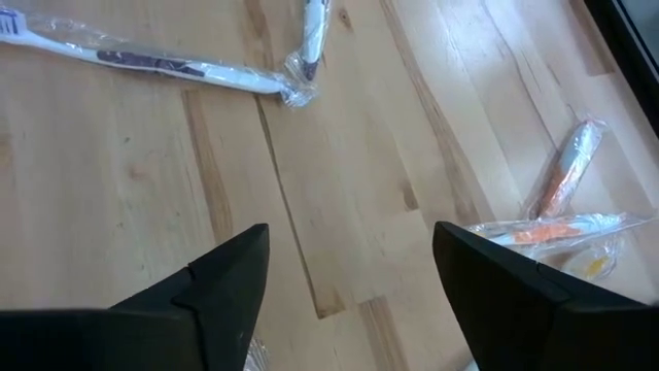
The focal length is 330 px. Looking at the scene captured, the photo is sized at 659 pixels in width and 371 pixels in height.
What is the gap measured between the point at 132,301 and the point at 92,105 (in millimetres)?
175

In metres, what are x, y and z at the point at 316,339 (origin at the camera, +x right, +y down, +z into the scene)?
(-0.006, 0.087, 0.186)

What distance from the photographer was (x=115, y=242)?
174 millimetres

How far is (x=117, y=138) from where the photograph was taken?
0.618ft

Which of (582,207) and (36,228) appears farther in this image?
(582,207)

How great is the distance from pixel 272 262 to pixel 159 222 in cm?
6.5

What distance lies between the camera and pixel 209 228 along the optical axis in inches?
7.40

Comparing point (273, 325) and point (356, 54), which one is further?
point (356, 54)

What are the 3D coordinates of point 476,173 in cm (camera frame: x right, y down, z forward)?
(10.9, -0.7, 24.6)

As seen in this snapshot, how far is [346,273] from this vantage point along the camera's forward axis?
0.201 meters

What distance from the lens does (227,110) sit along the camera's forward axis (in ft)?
0.689

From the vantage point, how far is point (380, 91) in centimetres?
24.5

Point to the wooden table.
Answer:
[125,175]

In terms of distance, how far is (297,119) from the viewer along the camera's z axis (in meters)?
0.221

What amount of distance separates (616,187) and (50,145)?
0.406 meters

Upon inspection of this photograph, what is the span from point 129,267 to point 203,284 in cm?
13.4

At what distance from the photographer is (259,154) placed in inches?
8.17

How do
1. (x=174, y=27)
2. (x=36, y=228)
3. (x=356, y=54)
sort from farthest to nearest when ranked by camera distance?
(x=356, y=54)
(x=174, y=27)
(x=36, y=228)
